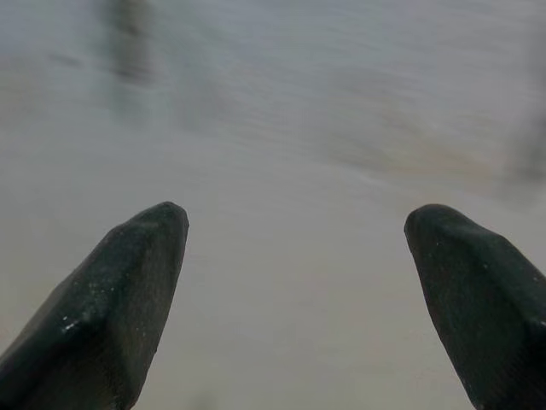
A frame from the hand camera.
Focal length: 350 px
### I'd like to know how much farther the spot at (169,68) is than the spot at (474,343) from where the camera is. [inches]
5.0in

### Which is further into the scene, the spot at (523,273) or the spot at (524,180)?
the spot at (524,180)

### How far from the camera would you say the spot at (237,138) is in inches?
8.2in

